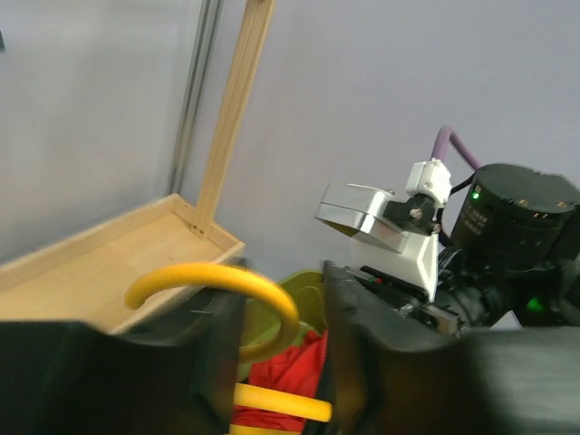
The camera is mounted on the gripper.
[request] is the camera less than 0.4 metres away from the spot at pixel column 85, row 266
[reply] Nope.
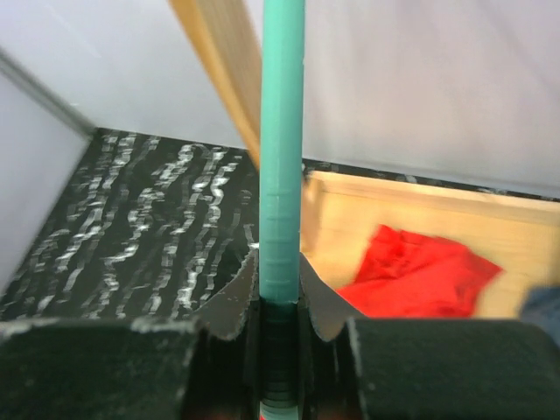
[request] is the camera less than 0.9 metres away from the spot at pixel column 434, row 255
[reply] Yep.
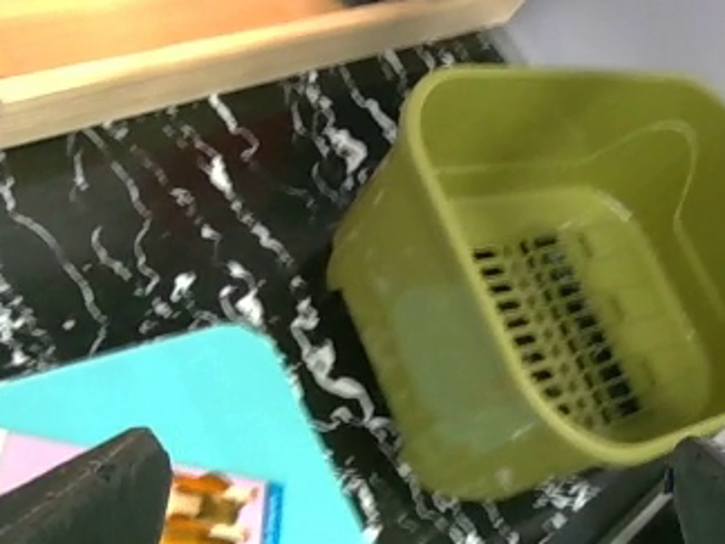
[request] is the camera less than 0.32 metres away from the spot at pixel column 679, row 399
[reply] Nope.
